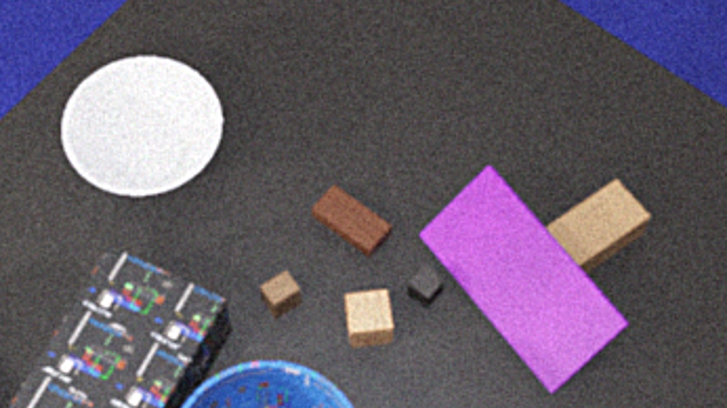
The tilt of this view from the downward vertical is 28°.
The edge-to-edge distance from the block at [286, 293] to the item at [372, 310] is 0.038m.
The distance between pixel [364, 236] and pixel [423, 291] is 0.071m.
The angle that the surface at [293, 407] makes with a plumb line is 17°.
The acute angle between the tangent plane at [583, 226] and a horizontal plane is 0°.
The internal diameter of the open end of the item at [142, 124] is 0.126m.
